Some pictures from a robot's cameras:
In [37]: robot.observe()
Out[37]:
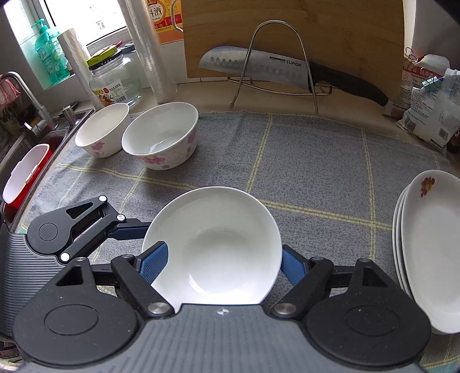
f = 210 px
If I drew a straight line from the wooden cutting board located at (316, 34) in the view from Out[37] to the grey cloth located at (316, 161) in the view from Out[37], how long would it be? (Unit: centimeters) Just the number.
18.6

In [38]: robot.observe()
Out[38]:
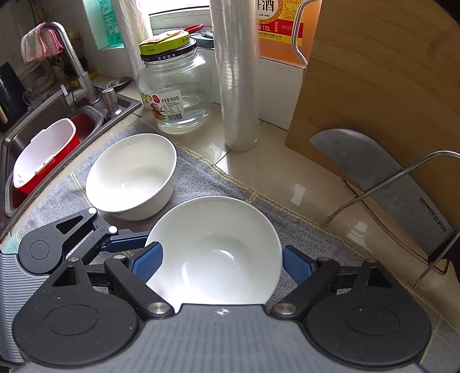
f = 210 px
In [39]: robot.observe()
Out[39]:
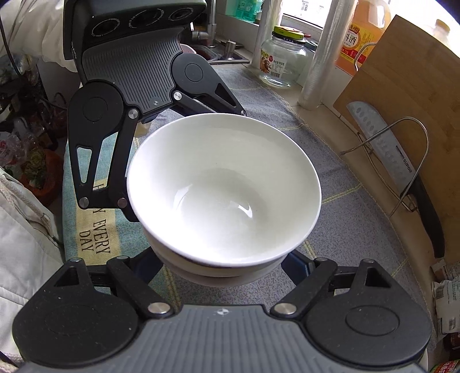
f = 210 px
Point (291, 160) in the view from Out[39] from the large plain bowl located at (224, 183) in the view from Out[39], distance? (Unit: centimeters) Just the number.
4.9

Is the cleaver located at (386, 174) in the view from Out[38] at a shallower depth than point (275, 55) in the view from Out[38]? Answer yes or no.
yes

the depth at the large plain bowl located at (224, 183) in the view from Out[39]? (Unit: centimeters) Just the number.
14.8

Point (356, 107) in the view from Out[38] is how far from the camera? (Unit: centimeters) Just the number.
14.1

